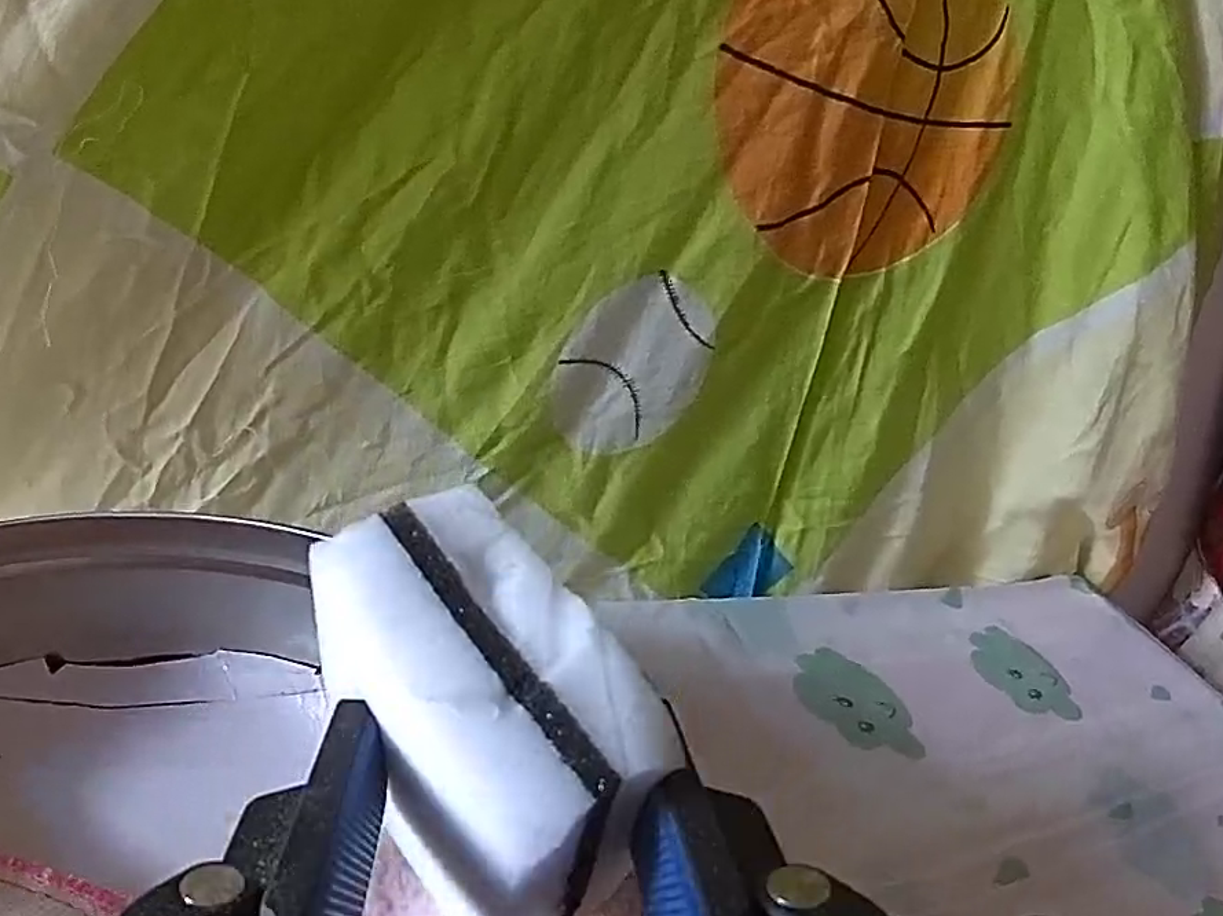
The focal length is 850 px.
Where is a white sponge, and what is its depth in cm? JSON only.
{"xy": [528, 736], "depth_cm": 9.7}
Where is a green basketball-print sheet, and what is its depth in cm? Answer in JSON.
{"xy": [628, 47], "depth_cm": 25.7}
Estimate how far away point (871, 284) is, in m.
0.30
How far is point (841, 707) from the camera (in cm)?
28.6
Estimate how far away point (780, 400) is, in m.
0.32
